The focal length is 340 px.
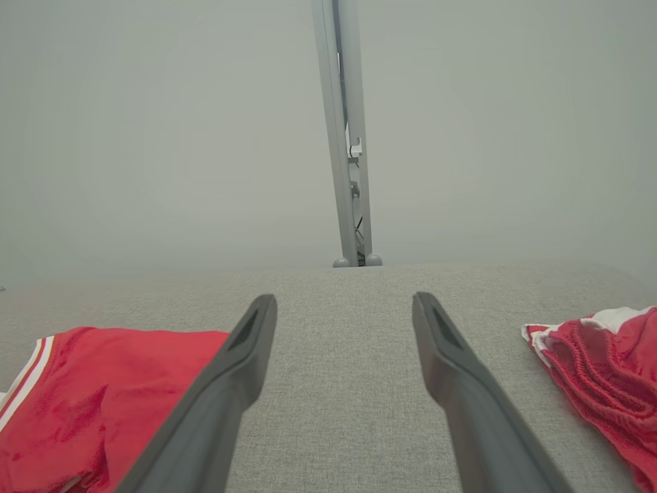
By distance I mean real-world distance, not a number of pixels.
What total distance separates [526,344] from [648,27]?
2.083 ft

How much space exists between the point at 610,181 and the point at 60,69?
112.1 centimetres

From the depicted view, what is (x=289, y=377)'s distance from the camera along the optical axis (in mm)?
295

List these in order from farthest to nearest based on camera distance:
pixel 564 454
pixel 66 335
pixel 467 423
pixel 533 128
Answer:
pixel 533 128
pixel 66 335
pixel 564 454
pixel 467 423

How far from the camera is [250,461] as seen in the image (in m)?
0.229

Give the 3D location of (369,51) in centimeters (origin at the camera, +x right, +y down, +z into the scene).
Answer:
(7.4, -35.4, 63.9)

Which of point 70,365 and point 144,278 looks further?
point 144,278

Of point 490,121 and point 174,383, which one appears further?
point 490,121

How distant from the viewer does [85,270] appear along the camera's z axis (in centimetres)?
88.8

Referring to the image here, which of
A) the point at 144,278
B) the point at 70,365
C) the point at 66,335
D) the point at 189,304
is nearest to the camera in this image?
the point at 70,365

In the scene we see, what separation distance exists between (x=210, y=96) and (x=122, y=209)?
34.6 cm

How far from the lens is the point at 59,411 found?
250 mm

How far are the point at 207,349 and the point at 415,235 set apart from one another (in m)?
0.573

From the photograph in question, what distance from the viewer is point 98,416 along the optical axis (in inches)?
9.45

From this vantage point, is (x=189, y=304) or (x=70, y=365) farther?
(x=189, y=304)

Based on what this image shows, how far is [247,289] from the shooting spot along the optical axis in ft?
1.498

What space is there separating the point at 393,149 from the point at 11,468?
2.260ft

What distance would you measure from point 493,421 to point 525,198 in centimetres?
74.7

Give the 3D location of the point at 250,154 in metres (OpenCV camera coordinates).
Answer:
(-0.165, -0.192, 0.732)

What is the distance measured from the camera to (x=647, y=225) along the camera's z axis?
0.675m

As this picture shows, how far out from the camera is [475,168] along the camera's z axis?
687 mm

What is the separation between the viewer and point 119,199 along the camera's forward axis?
31.55 inches

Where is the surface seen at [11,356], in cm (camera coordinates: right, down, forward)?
(-36.7, 12.7, 38.1)
